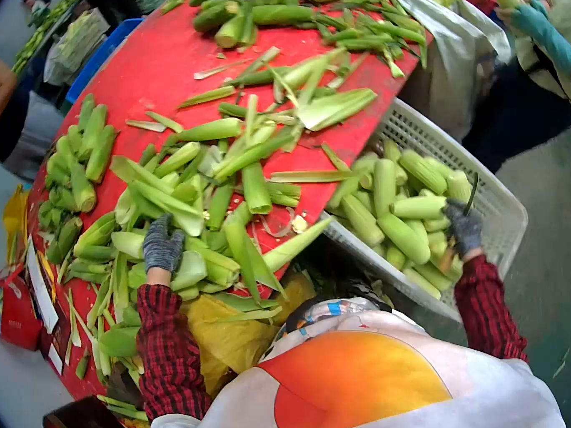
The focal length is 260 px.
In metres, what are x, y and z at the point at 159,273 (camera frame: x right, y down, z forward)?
(-0.227, 0.102, 0.406)

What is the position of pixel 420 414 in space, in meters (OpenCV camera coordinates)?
(0.100, 0.166, 0.138)

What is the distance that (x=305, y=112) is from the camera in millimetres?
557

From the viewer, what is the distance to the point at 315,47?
62.6 cm

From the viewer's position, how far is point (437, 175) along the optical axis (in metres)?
0.673

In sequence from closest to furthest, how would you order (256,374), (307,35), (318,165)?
(256,374)
(318,165)
(307,35)

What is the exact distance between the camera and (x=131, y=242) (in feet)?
1.917

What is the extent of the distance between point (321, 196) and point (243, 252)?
20.4cm

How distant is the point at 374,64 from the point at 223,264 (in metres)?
0.624

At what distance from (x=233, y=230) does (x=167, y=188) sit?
20.7 centimetres

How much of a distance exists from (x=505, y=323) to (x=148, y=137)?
93.8cm

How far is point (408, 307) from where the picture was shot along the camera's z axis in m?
1.226

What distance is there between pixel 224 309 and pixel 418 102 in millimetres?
1100

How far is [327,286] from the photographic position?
4.020 ft

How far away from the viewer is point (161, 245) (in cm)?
42.1

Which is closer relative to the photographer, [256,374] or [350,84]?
[256,374]

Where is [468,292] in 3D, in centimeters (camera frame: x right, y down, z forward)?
(31.7, 14.3, 35.4)

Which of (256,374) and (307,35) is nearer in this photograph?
(256,374)

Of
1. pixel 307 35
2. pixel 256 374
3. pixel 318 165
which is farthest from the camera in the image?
pixel 307 35

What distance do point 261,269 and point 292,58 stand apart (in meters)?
0.577

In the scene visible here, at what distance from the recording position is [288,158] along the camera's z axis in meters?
0.575

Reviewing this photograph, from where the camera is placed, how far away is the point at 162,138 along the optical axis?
2.123 feet
